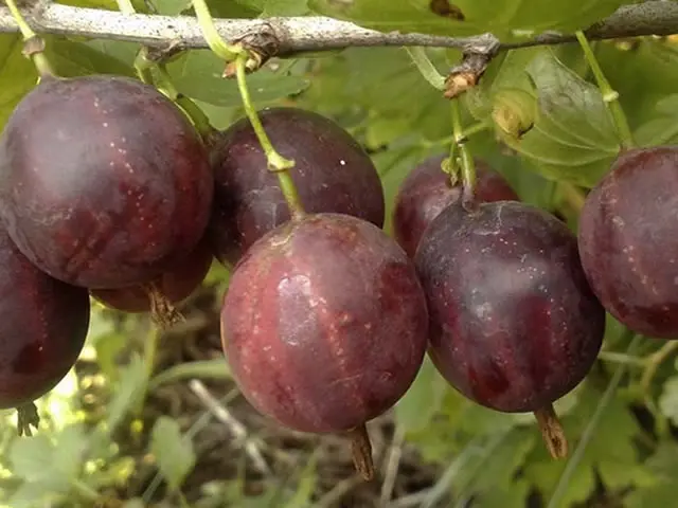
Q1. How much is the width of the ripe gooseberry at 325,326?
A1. 0.019 m

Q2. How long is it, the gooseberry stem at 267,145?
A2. 0.016 m

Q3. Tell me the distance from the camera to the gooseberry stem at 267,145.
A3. 0.152 m

